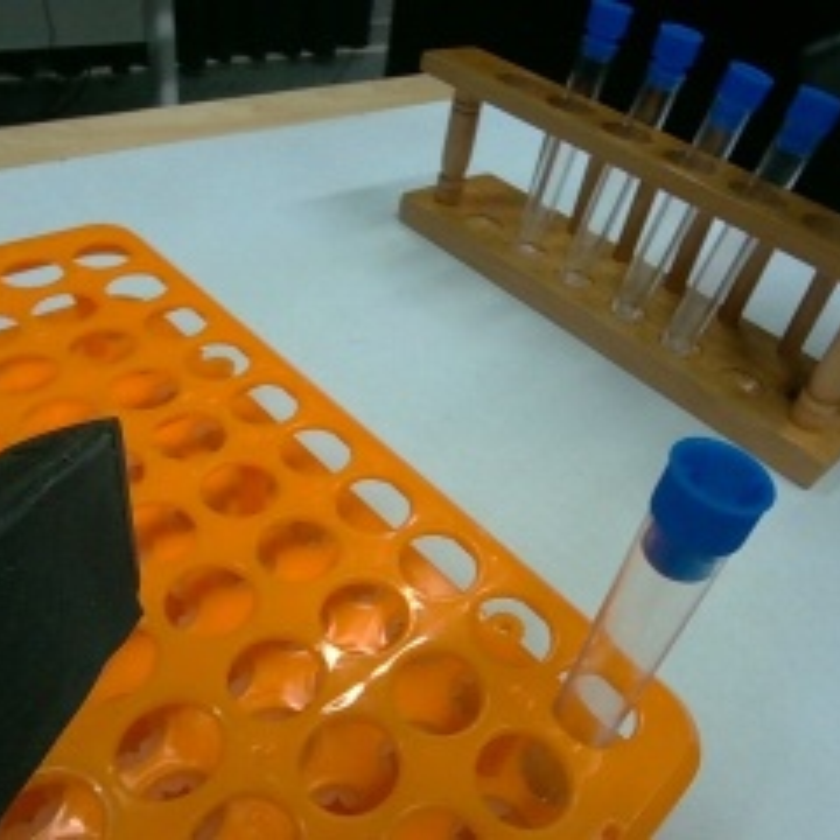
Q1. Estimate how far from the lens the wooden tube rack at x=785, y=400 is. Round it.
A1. That's 31 cm.

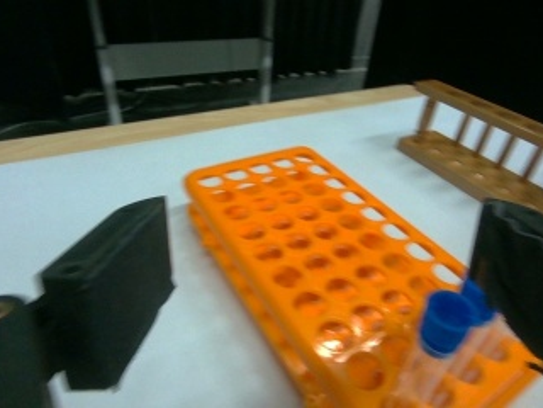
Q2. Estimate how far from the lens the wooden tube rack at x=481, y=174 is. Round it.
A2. That's 41 cm.

